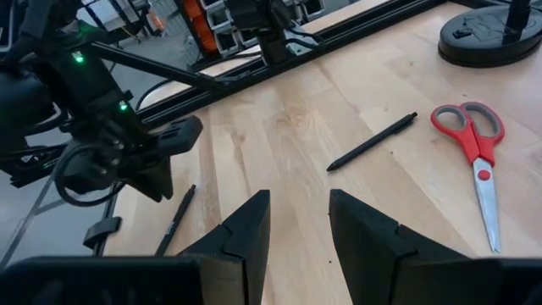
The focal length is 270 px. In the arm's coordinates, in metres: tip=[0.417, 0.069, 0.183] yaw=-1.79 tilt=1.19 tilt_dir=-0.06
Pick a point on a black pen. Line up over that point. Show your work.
Black pen: pixel (405, 122)
Going straight down, the gripper lands: below the picture
Error right in the picture ~ 0.108 m
Error up in the picture ~ 0.226 m
Picture right, in the arm's axes = (cos(yaw), sin(yaw)) = (cos(-1.79), sin(-1.79)) = (-0.217, -0.976)
Picture up, in the arm's axes = (-sin(yaw), cos(yaw)) = (0.976, -0.217)
Move = error right * picture right + error up * picture up = 0.108 * (-0.217, -0.976) + 0.226 * (0.976, -0.217) = (0.197, -0.154) m
Goal = tip + move = (0.417, 0.069) + (0.197, -0.154) = (0.614, -0.085) m
Length of the move = sqrt(0.197**2 + (-0.154)**2) = 0.250 m
Lined up before moving (within 0.02 m)? 0.250 >= 0.02, so no
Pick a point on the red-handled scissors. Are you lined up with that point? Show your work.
Red-handled scissors: pixel (477, 143)
Going straight down, the gripper lands: below the picture
Error right in the picture ~ 0.165 m
Error up in the picture ~ 0.163 m
Picture right, in the arm's axes = (cos(yaw), sin(yaw)) = (cos(-1.79), sin(-1.79)) = (-0.217, -0.976)
Picture up, in the arm's axes = (-sin(yaw), cos(yaw)) = (0.976, -0.217)
Move = error right * picture right + error up * picture up = 0.165 * (-0.217, -0.976) + 0.163 * (0.976, -0.217) = (0.123, -0.196) m
Goal = tip + move = (0.417, 0.069) + (0.123, -0.196) = (0.540, -0.127) m
Length of the move = sqrt(0.123**2 + (-0.196)**2) = 0.231 m
Lined up (within 0.02 m)? 0.231 >= 0.02, so no
